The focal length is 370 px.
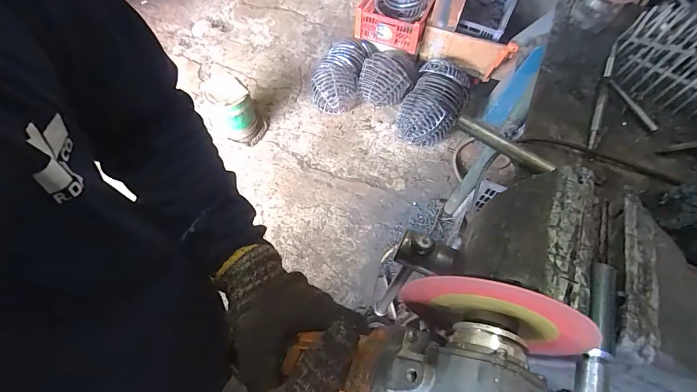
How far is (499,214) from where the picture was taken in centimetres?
27.7

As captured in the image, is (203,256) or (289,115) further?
(289,115)

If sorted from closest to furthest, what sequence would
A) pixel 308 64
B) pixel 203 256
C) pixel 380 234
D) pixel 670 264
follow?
1. pixel 670 264
2. pixel 203 256
3. pixel 380 234
4. pixel 308 64

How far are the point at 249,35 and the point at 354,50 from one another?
1.951 feet

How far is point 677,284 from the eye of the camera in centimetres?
25.3

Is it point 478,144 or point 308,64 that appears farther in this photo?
point 308,64

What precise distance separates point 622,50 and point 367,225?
3.171ft

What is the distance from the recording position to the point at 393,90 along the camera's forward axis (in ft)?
5.47

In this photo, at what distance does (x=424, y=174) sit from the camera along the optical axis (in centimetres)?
158.0

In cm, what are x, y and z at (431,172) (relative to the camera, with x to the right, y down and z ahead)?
(36.1, -10.1, 158.4)

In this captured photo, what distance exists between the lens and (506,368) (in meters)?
0.17

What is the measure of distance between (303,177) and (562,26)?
1.06 m

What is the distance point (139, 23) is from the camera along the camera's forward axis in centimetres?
30.2

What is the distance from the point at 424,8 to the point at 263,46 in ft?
2.74

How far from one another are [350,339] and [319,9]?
2.24 m

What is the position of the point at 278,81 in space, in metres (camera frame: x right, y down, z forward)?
(-0.347, -0.571, 1.817)

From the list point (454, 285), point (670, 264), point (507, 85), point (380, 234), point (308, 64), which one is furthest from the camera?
point (308, 64)

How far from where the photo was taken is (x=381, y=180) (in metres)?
1.55

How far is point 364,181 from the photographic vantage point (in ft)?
5.08

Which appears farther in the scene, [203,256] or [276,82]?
[276,82]

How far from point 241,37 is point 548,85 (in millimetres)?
1712

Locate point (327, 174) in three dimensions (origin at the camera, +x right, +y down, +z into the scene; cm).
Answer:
(-8.9, -9.1, 155.5)

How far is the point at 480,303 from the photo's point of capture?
0.20 meters
